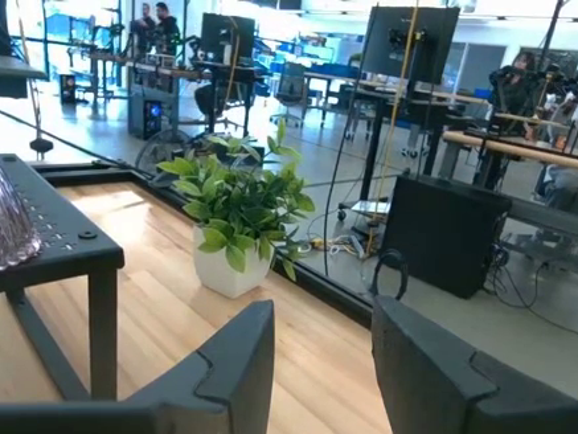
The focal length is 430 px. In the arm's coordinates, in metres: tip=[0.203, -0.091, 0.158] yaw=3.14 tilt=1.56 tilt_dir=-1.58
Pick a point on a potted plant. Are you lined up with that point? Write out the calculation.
Potted plant: at (247, 200)
Going straight down, the gripper lands: below the picture
Gap right in the picture ~ -0.039 m
Gap up in the picture ~ 0.306 m
Picture right, in the arm's axes = (cos(yaw), sin(yaw)) = (cos(3.14), sin(3.14)) = (-1.000, 0.002)
Picture up, in the arm's axes = (-sin(yaw), cos(yaw)) = (-0.002, -1.000)
Move = gap right * picture right + gap up * picture up = -0.039 * (-1.000, 0.002) + 0.306 * (-0.002, -1.000) = (0.038, -0.306) m
Target = tip + move = (0.203, -0.091) + (0.038, -0.306) = (0.241, -0.397) m
Length of the move = sqrt(0.038**2 + (-0.306)**2) = 0.308 m
Lined up (within 0.02 m)? 0.308 >= 0.02, so no
